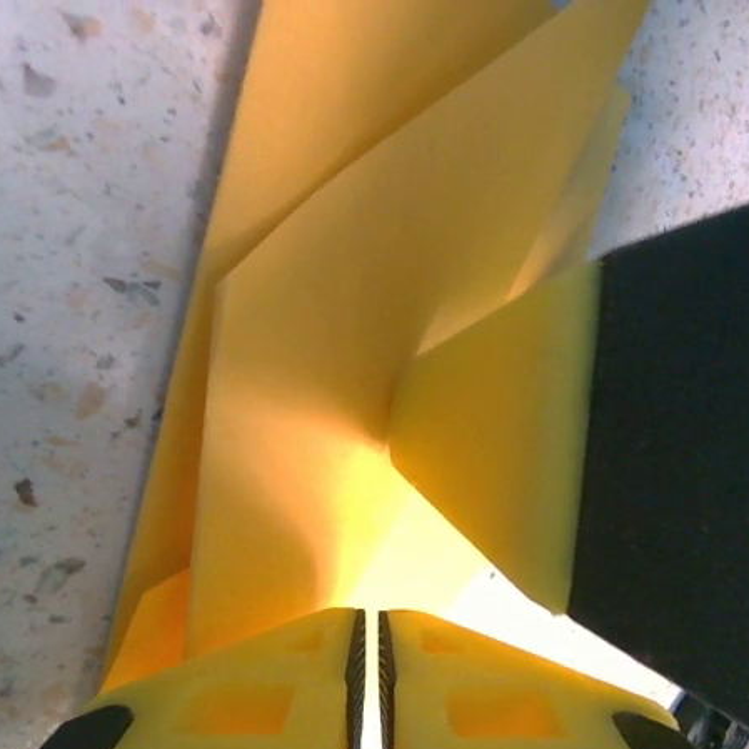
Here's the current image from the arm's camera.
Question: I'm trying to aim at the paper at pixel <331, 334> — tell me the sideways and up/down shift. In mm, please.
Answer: 6 left; 39 up

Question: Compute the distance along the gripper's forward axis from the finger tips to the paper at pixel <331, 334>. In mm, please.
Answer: 18

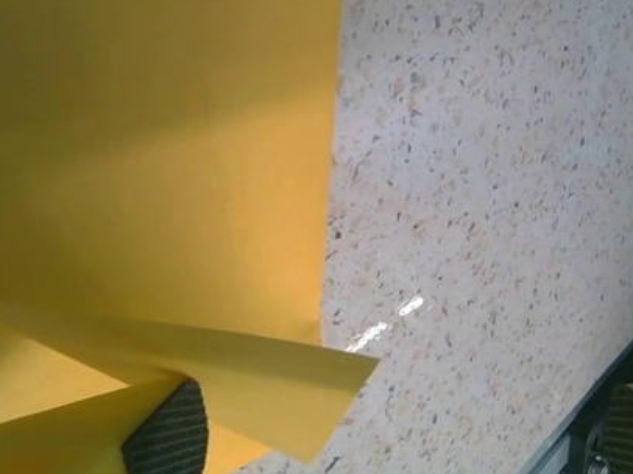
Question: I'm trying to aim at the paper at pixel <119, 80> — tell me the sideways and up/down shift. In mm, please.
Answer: 49 left; 43 up

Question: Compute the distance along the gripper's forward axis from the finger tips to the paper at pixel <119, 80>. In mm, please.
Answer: 31

